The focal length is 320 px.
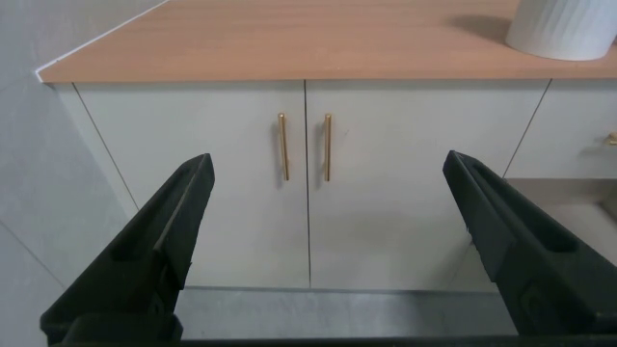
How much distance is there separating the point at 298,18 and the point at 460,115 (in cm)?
46.2

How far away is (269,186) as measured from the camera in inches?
26.35

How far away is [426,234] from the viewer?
2.492 feet

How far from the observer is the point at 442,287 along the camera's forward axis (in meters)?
0.913

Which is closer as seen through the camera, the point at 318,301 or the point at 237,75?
the point at 237,75

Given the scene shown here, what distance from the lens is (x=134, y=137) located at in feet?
1.958

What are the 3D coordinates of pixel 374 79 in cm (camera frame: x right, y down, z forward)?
(10.5, -15.3, 49.2)

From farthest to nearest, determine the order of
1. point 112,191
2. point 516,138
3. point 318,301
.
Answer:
point 318,301 > point 112,191 > point 516,138

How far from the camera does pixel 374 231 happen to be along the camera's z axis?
0.757m

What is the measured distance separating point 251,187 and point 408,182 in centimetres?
32.8

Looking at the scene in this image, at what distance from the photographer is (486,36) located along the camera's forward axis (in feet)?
2.076

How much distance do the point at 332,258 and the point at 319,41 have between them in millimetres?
528

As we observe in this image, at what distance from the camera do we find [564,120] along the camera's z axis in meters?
0.548

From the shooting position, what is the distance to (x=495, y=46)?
56.9cm

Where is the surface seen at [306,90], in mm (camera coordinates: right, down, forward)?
(-1, -144, 521)

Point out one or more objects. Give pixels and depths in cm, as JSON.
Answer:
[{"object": "cabinet doors", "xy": [386, 173], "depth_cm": 63.6}]

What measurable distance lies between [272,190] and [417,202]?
1.042 feet

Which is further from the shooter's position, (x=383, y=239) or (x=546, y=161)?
(x=383, y=239)
